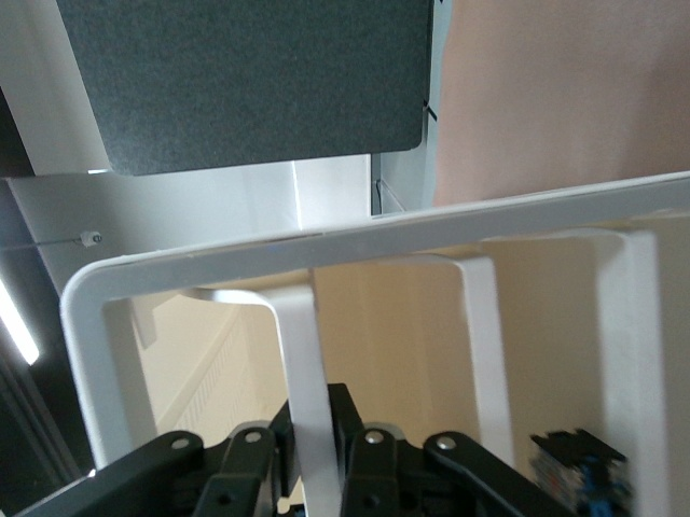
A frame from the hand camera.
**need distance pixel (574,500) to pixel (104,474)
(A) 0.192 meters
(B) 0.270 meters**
(A) 0.192 meters

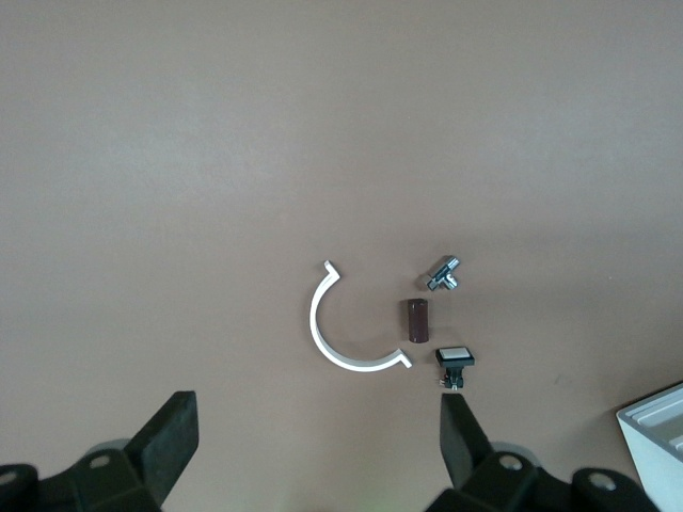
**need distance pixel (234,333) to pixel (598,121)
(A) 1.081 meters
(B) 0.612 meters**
(B) 0.612 meters

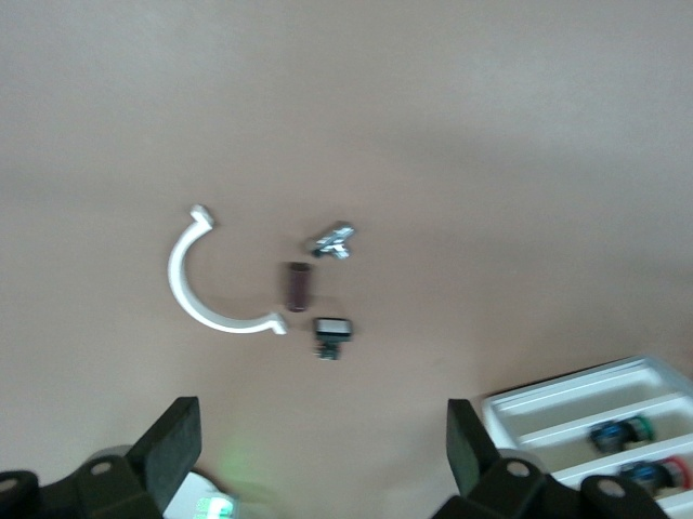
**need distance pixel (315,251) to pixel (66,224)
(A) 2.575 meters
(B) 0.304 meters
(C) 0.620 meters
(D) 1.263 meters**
(B) 0.304 meters

